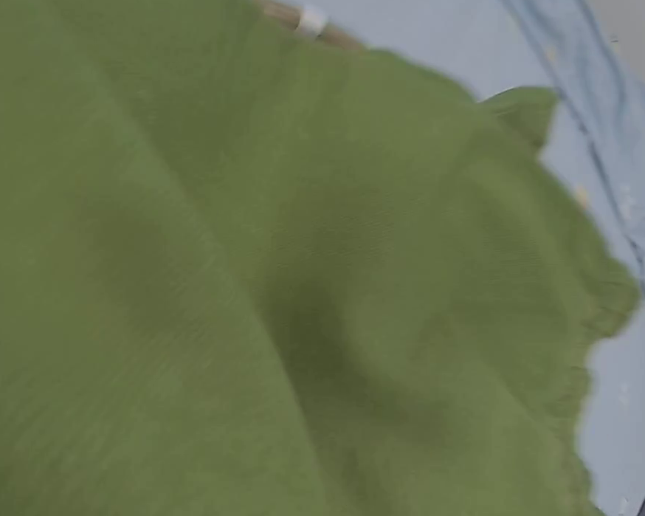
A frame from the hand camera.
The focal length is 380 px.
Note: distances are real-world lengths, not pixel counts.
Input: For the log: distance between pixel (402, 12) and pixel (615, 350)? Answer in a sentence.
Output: The estimated distance from pixel (615, 350) to pixel (402, 12) is 47.5 cm.
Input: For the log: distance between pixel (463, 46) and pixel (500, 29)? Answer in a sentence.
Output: The estimated distance from pixel (500, 29) to pixel (463, 46) is 11.3 cm.
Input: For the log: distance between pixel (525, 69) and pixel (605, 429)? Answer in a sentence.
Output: The estimated distance from pixel (605, 429) to pixel (525, 69) is 44.3 cm.
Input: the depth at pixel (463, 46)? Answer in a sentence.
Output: Pixel (463, 46) sits 32.9 cm from the camera.
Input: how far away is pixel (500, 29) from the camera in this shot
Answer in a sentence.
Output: The camera sees pixel (500, 29) at a depth of 39.1 cm.
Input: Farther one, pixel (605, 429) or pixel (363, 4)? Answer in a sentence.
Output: Between pixel (605, 429) and pixel (363, 4), the greater distance from the camera belongs to pixel (605, 429).
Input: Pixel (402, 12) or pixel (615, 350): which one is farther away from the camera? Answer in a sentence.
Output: Checking pixel (402, 12) against pixel (615, 350), the farther from the camera turns out to be pixel (615, 350).
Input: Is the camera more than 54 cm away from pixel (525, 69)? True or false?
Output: False.
